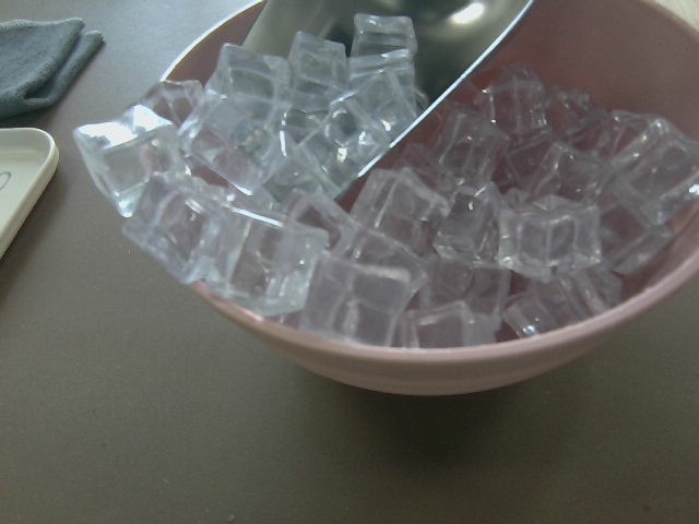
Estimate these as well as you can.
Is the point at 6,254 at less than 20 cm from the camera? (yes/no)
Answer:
no
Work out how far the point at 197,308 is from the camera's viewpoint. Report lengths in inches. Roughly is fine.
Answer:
Close to 10 in.
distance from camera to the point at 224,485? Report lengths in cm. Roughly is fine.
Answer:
About 20 cm from the camera.
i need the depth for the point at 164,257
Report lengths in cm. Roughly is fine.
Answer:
Estimated at 14 cm.
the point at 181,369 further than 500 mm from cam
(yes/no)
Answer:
no
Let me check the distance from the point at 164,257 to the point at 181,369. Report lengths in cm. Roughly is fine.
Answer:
Just about 10 cm.
